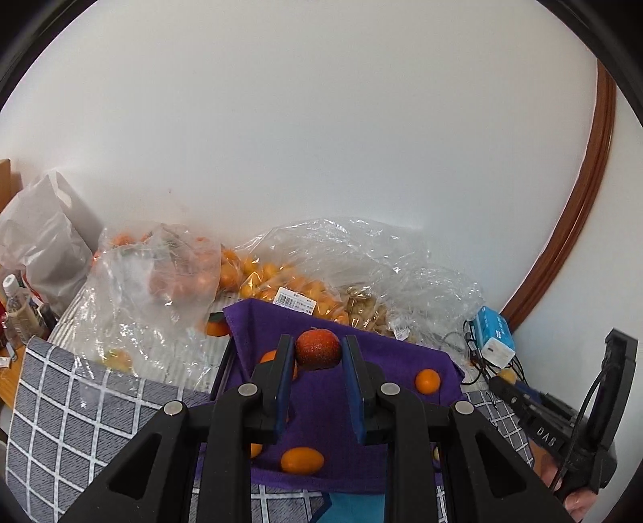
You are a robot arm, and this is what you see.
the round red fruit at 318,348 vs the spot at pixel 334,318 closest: The round red fruit at 318,348
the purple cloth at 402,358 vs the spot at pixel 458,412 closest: The spot at pixel 458,412
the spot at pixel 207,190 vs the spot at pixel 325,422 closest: The spot at pixel 325,422
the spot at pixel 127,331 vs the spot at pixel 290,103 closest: The spot at pixel 127,331
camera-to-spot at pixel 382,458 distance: 22cm
